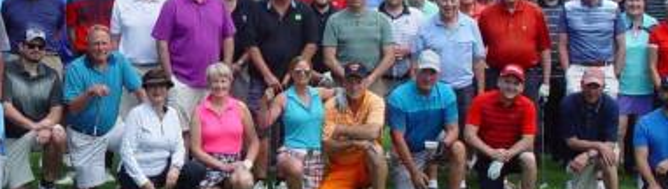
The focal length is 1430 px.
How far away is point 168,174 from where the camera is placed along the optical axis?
34.6 feet

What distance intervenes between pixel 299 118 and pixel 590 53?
8.82ft

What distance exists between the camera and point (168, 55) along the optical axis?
1149 centimetres

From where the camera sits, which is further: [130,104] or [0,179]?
[130,104]

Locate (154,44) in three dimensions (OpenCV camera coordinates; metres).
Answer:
(-1.47, -0.41, 11.72)

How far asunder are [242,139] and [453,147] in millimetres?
1606

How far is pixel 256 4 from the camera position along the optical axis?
1174 cm

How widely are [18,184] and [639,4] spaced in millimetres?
5282

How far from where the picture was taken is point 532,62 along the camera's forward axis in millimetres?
11924

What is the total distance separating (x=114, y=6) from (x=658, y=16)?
16.0 ft

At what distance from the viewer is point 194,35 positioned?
11380mm

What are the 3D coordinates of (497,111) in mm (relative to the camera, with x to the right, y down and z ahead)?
(1236, 126, 10935)

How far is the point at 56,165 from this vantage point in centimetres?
1120

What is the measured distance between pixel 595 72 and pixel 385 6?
6.68 feet

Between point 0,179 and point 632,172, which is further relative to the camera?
point 632,172

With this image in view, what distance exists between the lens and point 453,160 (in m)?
10.8

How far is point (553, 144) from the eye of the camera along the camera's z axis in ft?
43.8

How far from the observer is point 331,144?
35.9 feet

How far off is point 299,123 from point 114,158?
292 cm

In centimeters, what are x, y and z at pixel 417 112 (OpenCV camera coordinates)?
(64, 14, 1109)
